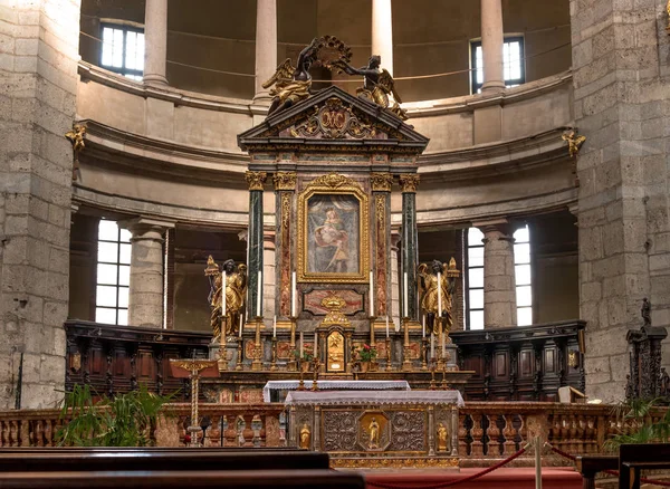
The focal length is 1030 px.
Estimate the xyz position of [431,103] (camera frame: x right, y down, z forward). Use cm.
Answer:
(219, -320, 2341)

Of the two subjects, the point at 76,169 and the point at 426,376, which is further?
the point at 76,169

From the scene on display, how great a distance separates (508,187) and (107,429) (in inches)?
557

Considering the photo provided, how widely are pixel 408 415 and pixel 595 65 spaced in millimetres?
10697

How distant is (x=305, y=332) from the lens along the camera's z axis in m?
16.4

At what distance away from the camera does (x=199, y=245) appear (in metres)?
25.7

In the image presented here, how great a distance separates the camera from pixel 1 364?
16922 mm

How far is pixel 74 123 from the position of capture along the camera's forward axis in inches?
765

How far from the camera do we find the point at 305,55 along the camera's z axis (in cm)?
1795

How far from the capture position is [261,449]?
362 centimetres

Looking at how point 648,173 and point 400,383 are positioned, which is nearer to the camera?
point 400,383

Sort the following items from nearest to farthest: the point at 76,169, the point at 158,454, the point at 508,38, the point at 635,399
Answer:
the point at 158,454 → the point at 635,399 → the point at 76,169 → the point at 508,38

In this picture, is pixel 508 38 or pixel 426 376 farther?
pixel 508 38

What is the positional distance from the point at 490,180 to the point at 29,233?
9.76 m

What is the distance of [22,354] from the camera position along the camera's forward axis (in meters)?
17.2

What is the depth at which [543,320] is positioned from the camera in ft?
81.4

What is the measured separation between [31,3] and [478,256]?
40.8 feet

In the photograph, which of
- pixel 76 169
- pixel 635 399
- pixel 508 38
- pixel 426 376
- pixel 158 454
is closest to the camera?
pixel 158 454

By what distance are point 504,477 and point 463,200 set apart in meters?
13.0

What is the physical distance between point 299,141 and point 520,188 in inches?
256

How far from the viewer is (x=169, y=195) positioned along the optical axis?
22.1 m

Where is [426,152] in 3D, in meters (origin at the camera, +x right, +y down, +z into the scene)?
(2.00, -2.03, 22.75)

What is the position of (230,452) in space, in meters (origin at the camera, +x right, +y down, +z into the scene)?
(-0.32, 0.64, 3.15)
